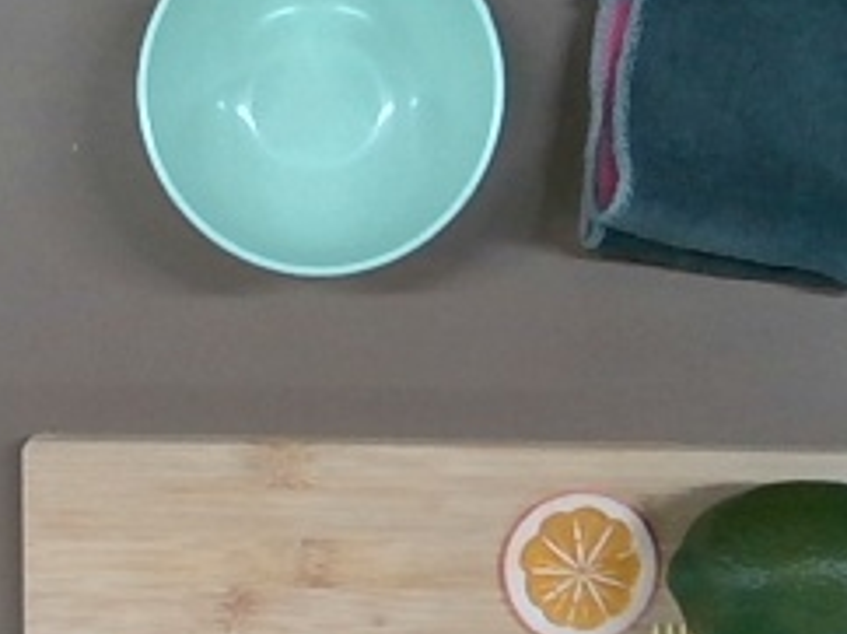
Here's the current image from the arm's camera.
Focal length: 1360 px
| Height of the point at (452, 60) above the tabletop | 0.039 m |
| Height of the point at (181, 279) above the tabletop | 0.000 m |
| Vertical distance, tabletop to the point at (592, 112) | 0.016 m |
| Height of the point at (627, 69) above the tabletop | 0.024 m |
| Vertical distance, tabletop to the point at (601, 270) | 0.000 m |
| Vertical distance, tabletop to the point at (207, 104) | 0.024 m |
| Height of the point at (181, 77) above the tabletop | 0.036 m |
